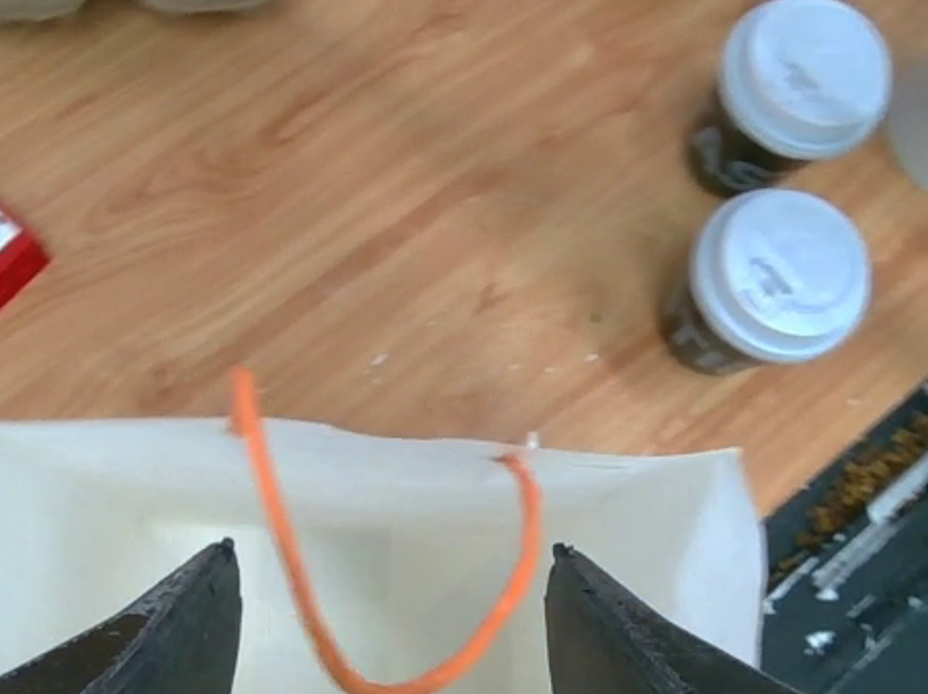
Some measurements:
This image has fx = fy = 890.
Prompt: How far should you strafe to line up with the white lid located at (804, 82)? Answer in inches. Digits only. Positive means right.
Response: +8.2

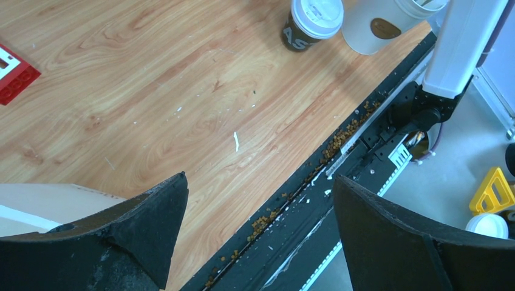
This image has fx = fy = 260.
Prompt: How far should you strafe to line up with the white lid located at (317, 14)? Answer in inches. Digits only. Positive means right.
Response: +3.4

